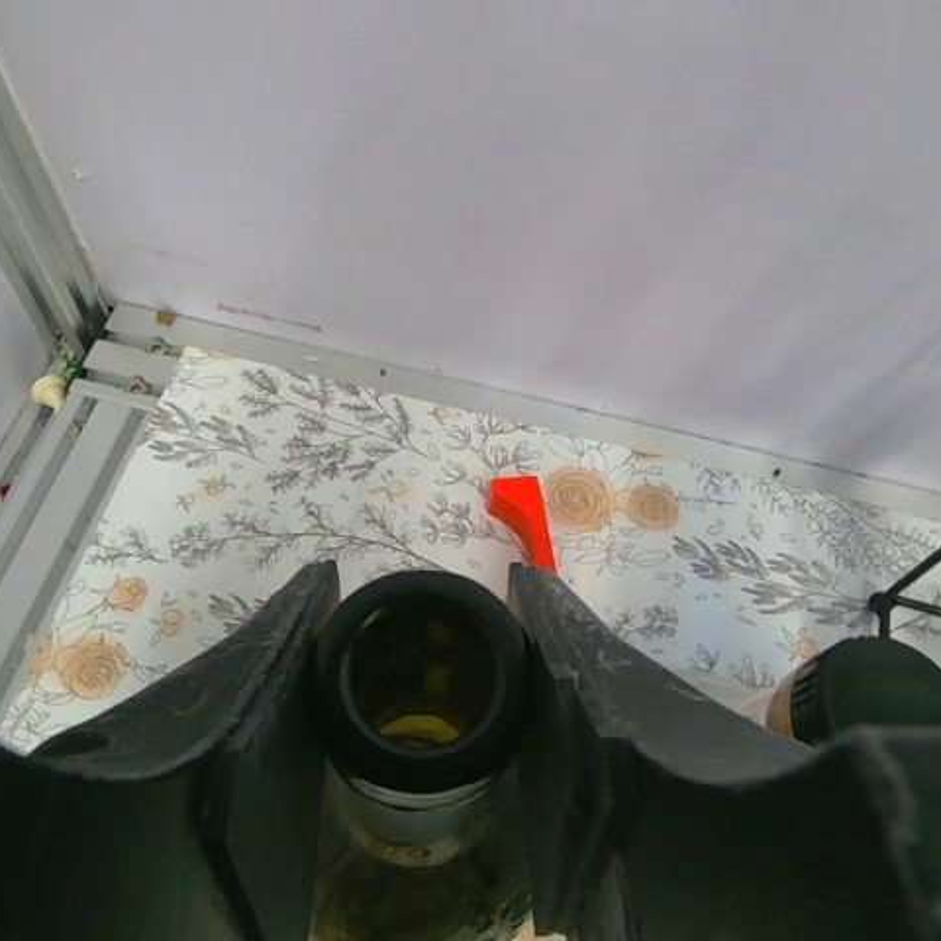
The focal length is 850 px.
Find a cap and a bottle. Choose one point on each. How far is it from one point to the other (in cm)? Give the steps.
Cap: pixel (867, 685), depth ≈ 14.8 cm
Bottle: pixel (422, 877), depth ≈ 13.7 cm
Offset across the image ≈ 8.3 cm
Depth offset = 14.8 - 13.7 = 1.1 cm
Total distance = sqrt(offset across the image^2 + depth offset^2) = sqrt(8.3^2 + 1.1^2) = 8.4 cm
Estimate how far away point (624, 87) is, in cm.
31.5
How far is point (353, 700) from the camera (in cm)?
10.7
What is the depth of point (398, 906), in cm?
13.8
